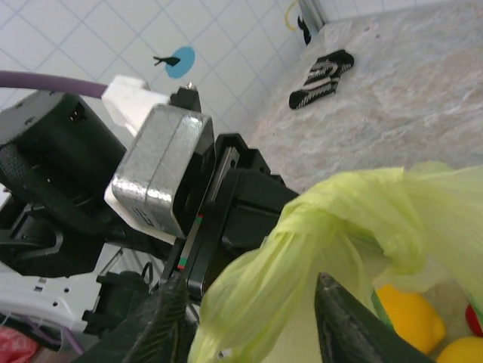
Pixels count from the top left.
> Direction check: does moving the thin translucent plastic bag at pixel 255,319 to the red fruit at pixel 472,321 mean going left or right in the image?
right
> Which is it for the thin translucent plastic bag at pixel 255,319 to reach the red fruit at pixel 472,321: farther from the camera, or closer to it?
farther
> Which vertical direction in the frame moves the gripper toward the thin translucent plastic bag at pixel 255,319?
down
